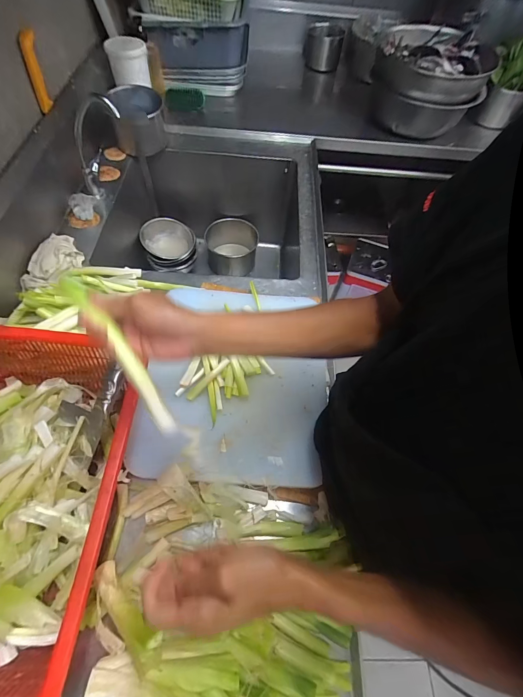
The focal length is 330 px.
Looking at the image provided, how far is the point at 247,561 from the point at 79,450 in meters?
0.333

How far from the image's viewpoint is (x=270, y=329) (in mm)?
386

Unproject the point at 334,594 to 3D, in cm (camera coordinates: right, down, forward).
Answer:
(6.0, 20.3, 26.8)

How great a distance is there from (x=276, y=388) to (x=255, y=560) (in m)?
0.358

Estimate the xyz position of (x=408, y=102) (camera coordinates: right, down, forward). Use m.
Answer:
(0.462, -0.772, 1.025)

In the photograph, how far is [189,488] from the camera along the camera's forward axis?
1.668 ft

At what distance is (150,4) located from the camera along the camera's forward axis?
3.165ft

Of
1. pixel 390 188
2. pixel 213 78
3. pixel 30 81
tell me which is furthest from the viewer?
pixel 390 188

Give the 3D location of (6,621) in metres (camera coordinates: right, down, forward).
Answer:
(-0.305, 0.326, 0.389)

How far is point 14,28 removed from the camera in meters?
0.692

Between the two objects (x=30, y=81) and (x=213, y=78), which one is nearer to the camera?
(x=30, y=81)

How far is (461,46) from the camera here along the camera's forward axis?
105.9 centimetres

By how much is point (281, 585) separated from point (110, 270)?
69.5 cm

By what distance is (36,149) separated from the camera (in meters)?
0.759

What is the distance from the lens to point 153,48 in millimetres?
1006

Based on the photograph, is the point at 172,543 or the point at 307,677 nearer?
the point at 307,677

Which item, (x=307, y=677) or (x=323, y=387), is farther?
(x=323, y=387)

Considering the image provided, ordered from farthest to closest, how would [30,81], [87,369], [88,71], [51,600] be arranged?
[88,71]
[30,81]
[87,369]
[51,600]

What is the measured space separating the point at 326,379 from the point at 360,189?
1.431 meters

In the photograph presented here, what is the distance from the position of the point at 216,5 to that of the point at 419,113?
0.688 meters

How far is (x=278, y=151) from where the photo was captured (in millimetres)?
1065

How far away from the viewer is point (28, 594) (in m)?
0.411

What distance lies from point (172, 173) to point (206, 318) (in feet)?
3.058
